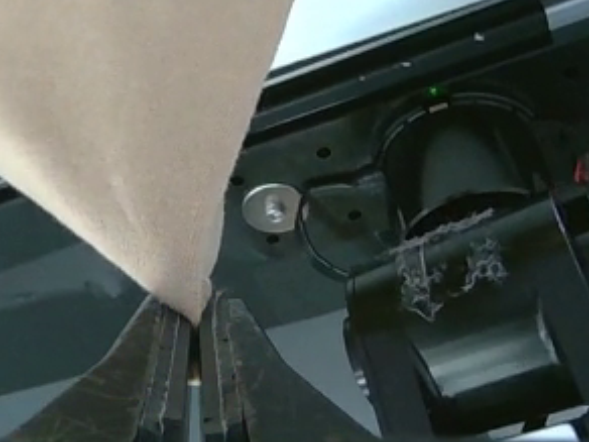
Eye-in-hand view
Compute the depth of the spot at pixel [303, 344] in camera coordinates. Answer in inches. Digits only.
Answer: 17.0
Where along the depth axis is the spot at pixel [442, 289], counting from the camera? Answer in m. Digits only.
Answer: 0.231
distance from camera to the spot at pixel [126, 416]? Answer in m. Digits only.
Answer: 0.084
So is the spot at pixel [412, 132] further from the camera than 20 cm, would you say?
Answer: Yes.
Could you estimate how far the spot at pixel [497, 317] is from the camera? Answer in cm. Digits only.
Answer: 22.1
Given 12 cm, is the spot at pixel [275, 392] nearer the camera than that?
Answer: Yes.
